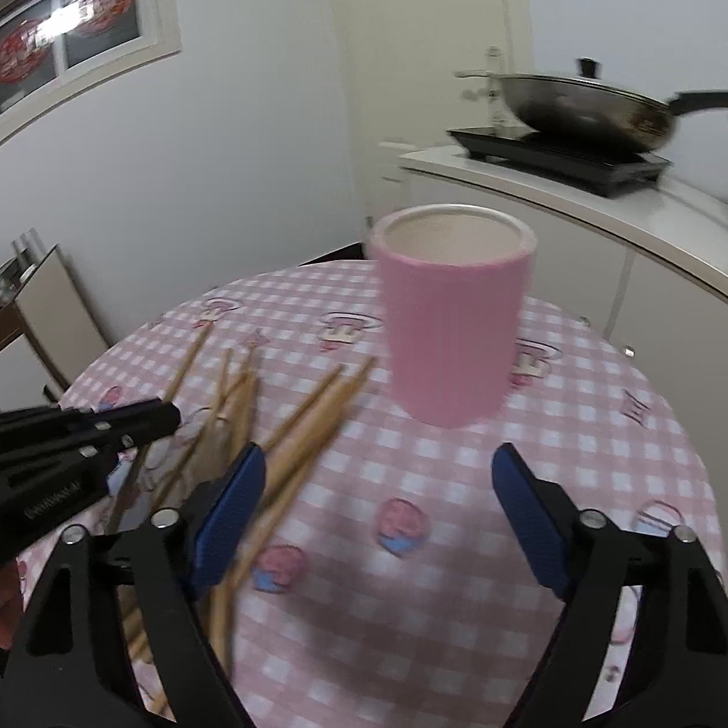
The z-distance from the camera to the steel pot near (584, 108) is 322 millimetres.
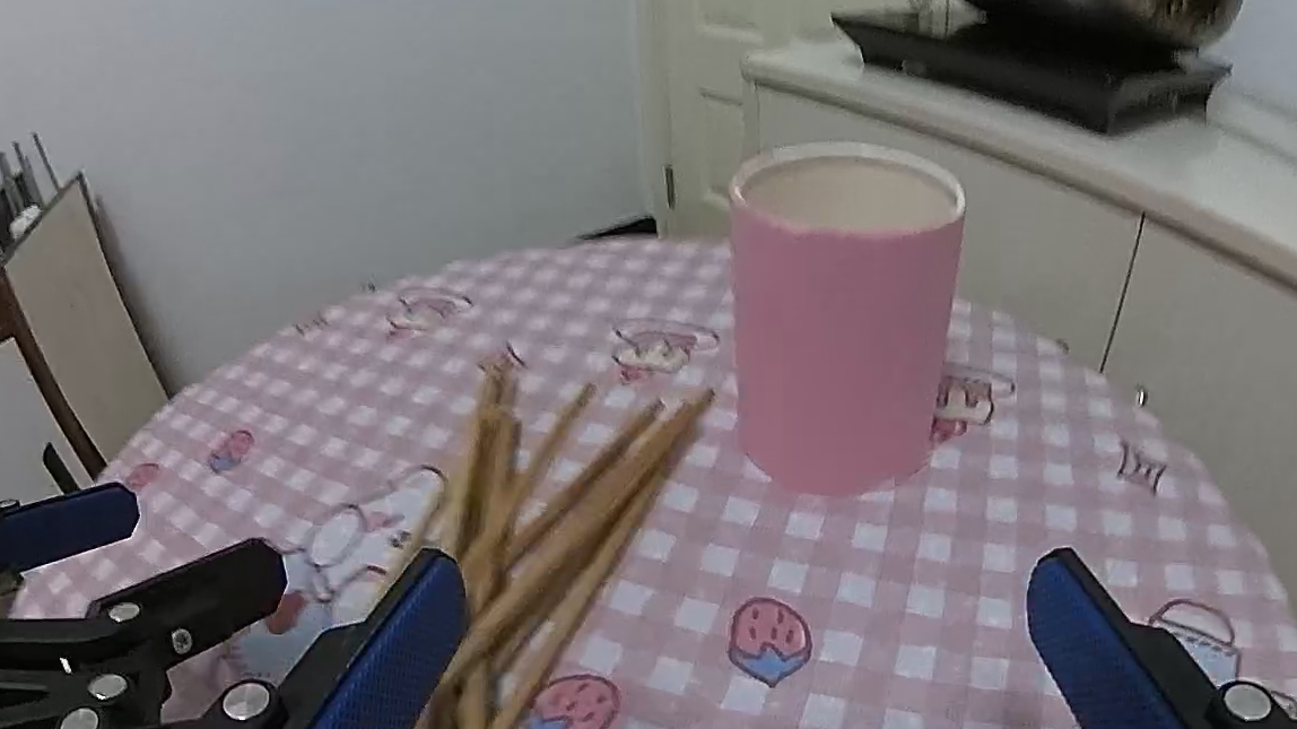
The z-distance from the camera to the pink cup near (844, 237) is 198 millimetres.
